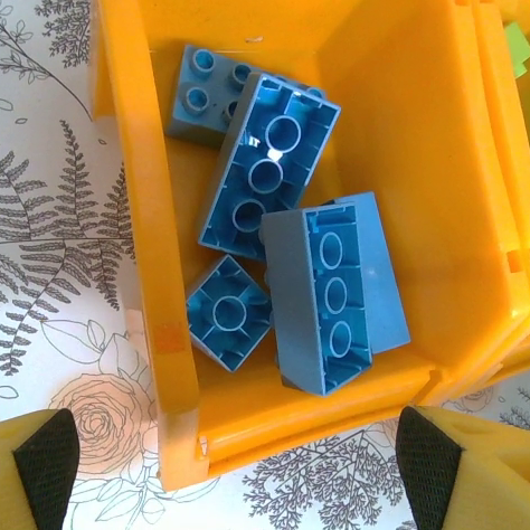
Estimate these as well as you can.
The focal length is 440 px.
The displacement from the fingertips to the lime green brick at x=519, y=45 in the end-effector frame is 141 millimetres to the right, 78 millimetres up and 170 millimetres forward.
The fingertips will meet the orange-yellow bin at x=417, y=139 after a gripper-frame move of 68 millimetres to the right, 45 millimetres up and 96 millimetres forward.
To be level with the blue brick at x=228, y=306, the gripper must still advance 74 millimetres.
